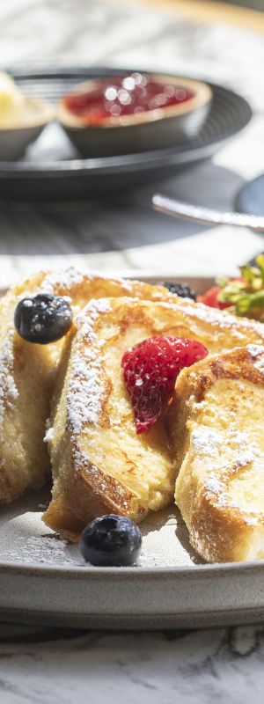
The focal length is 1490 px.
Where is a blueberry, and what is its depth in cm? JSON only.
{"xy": [111, 541], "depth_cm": 35.5}
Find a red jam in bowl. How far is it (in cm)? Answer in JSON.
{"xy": [124, 98], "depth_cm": 72.5}
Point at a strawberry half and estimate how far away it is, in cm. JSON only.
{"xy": [156, 374], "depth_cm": 40.1}
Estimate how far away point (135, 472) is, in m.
0.39
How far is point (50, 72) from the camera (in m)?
0.82
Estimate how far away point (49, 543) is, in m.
0.37
